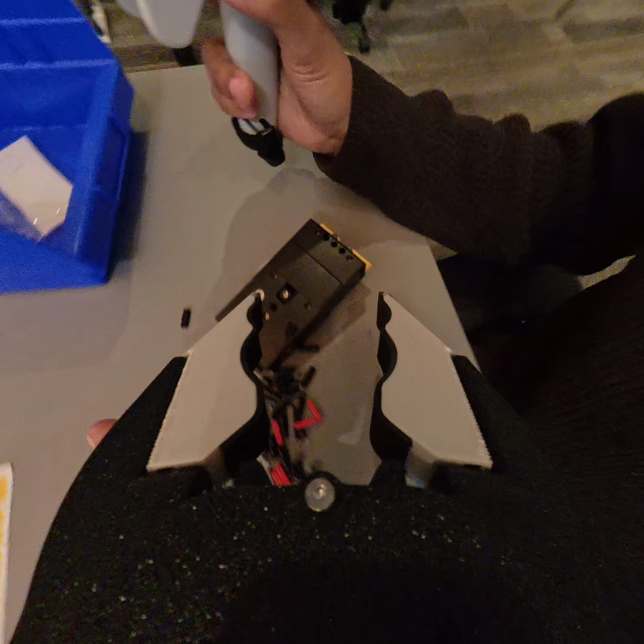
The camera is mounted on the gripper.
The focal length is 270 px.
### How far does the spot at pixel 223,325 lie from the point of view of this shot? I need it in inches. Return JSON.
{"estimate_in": 4.2}

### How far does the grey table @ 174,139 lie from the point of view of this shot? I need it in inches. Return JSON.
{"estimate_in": 11.1}

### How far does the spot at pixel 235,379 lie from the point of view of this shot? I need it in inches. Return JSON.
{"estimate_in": 3.2}

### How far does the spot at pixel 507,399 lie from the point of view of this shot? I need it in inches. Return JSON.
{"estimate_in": 10.5}

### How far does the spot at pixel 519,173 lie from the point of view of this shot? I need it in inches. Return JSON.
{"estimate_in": 8.8}

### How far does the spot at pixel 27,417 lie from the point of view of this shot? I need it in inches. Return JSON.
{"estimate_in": 7.8}

